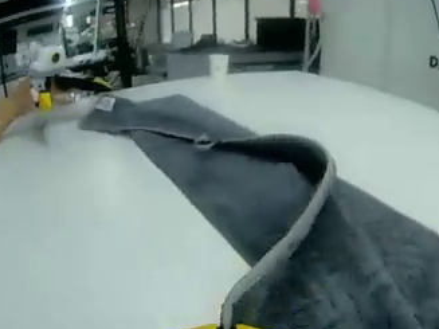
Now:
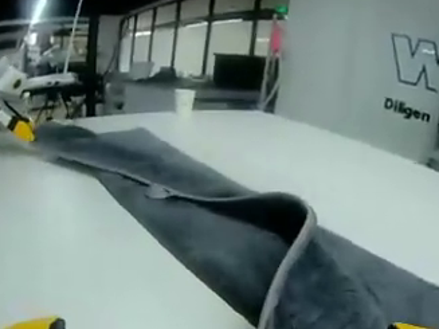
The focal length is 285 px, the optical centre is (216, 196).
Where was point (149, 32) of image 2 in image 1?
[187, 2]
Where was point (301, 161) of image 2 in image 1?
[335, 118]
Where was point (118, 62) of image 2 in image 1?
[160, 33]
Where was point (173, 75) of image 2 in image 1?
[214, 42]
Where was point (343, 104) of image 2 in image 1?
[387, 63]
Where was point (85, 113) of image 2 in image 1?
[121, 85]
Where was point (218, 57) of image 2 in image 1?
[259, 21]
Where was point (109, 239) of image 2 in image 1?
[139, 195]
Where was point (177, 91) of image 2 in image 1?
[211, 57]
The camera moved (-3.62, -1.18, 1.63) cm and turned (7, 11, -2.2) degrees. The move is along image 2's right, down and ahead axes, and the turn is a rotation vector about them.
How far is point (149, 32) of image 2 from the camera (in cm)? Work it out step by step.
Same point in image 1: (187, 2)
Lens distortion: too large to triangulate
Depth ≈ 532.5 cm
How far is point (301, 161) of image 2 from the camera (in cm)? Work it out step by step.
Same point in image 1: (335, 118)
Lens distortion: too large to triangulate
Depth ≈ 58.3 cm
